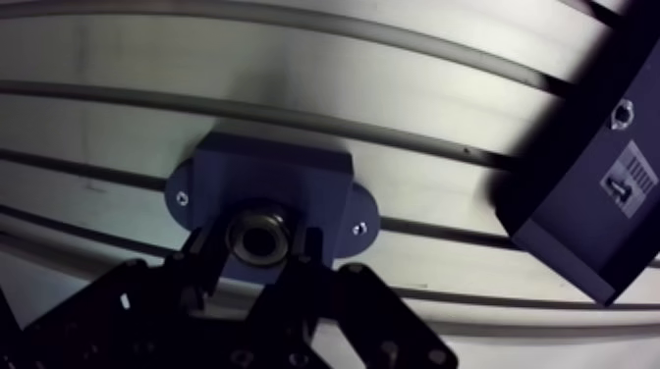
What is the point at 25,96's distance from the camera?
6.85 inches

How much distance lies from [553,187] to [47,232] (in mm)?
327

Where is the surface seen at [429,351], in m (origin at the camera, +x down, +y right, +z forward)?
(0.041, 0.027, 0.090)

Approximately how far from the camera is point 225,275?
0.197 m

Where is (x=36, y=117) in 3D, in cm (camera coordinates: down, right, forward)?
(-4.9, -18.1, 18.1)

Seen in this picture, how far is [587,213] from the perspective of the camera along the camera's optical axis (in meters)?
0.197

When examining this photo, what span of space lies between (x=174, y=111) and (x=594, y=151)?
0.236 m

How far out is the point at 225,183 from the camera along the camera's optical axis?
0.566 ft

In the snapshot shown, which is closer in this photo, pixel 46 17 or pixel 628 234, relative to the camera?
pixel 46 17

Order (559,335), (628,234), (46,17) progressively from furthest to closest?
(559,335) > (628,234) > (46,17)

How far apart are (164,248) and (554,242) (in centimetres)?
23.7

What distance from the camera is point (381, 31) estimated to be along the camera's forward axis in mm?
167

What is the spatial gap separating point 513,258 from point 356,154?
12.7cm

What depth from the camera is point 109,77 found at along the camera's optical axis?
0.561 feet

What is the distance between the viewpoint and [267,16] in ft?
0.539

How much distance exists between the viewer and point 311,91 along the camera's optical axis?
0.176 meters

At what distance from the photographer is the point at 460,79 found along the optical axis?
170 mm

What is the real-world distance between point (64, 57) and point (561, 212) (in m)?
0.306

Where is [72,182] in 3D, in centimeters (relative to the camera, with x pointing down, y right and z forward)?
(-0.8, -16.3, 20.2)

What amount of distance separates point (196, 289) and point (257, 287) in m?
0.105

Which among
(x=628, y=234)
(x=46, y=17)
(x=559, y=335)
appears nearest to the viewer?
(x=46, y=17)

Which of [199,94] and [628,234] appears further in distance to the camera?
[628,234]

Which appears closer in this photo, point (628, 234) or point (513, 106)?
point (513, 106)
